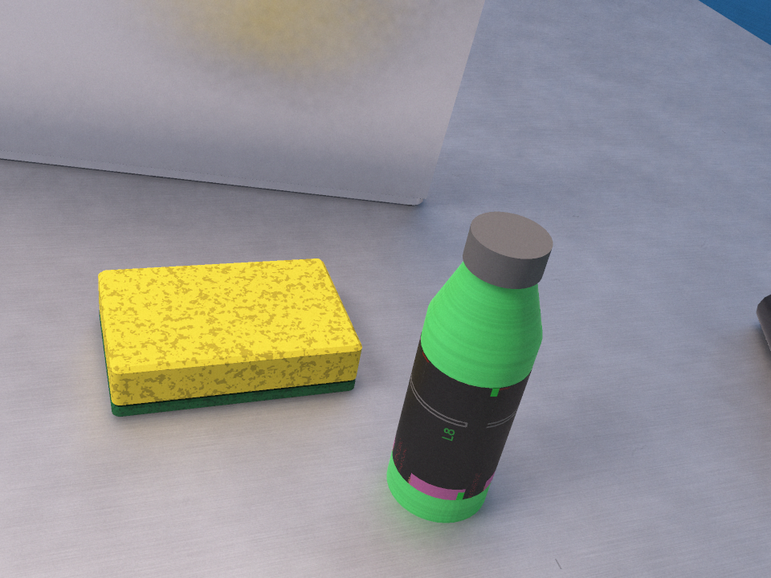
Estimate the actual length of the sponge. about 11.4 cm
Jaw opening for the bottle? about 4.4 cm
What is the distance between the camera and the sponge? about 39.9 cm
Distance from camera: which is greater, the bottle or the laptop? the laptop
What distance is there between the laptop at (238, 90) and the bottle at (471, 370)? about 25.9 cm
